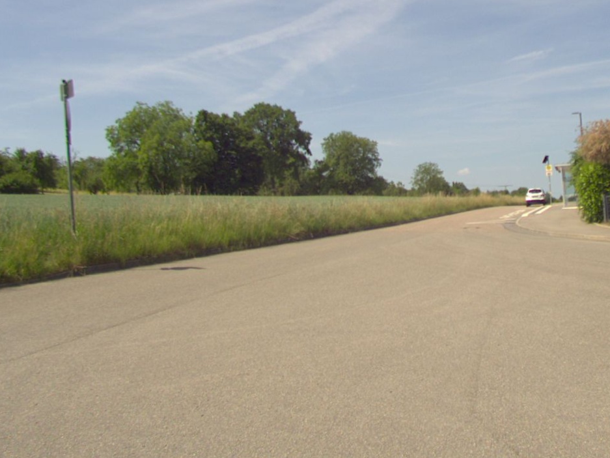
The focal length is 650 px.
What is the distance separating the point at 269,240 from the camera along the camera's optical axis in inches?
777

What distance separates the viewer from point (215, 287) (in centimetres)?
1099

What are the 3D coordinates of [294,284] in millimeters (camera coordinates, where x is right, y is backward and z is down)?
(-142, -11162, 894)

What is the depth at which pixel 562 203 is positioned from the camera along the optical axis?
3725 centimetres

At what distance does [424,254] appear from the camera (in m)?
16.6

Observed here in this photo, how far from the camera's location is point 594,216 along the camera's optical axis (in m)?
24.9

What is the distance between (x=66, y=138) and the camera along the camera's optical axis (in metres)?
13.1

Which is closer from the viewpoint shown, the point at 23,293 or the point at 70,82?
the point at 23,293

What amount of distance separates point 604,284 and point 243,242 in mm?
10339

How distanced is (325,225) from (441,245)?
18.2 feet

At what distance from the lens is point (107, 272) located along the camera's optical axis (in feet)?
43.2

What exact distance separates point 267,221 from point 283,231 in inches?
47.5

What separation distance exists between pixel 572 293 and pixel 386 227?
21.2 metres

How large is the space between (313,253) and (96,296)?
8151 millimetres

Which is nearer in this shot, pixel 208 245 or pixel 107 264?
pixel 107 264

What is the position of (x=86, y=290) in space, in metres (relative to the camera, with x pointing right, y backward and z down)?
(-3.38, -10.91, 0.91)

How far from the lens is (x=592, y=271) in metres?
12.1

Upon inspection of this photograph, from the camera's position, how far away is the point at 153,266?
47.8ft

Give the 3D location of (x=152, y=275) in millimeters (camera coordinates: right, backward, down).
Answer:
(-2789, -12790, 831)

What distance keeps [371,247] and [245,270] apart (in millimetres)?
6576

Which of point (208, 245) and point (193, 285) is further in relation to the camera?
point (208, 245)

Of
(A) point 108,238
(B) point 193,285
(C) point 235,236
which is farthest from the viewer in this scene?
(C) point 235,236

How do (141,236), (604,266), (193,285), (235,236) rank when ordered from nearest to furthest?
(193,285) < (604,266) < (141,236) < (235,236)
